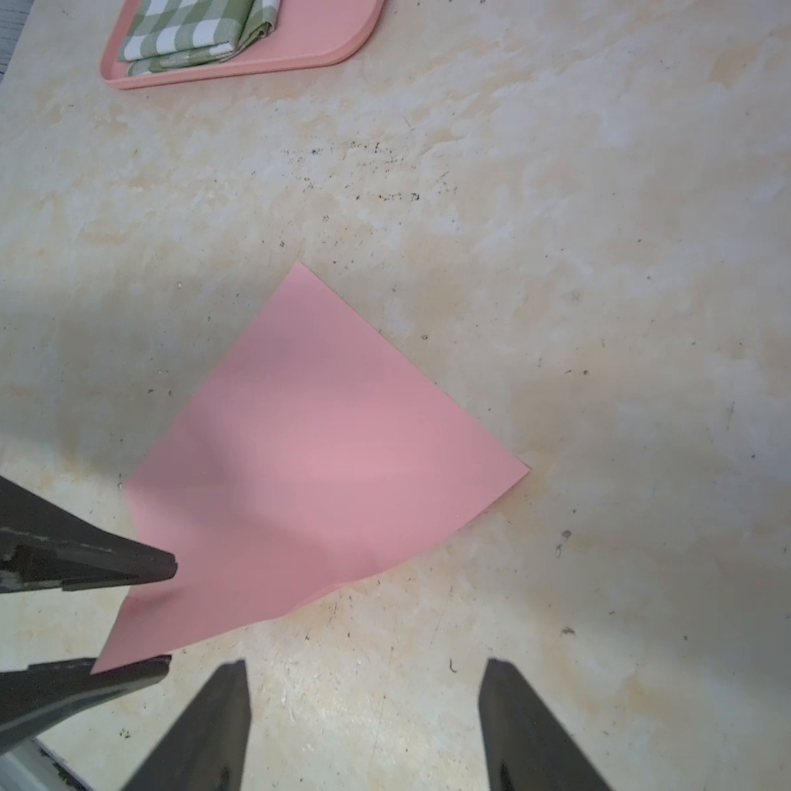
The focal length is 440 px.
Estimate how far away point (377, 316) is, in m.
0.252
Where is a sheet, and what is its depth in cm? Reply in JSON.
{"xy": [327, 452], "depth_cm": 24.6}
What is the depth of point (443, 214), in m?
0.249
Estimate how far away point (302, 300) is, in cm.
27.6
